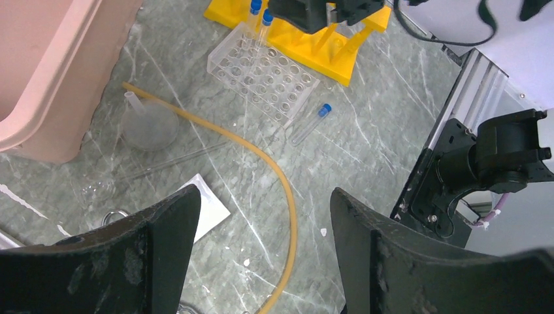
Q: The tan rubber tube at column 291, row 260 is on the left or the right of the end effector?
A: right
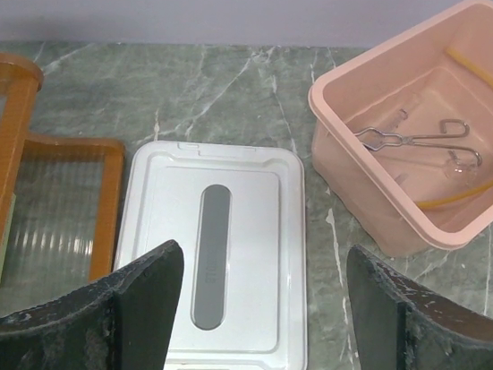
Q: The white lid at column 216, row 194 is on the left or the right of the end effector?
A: left
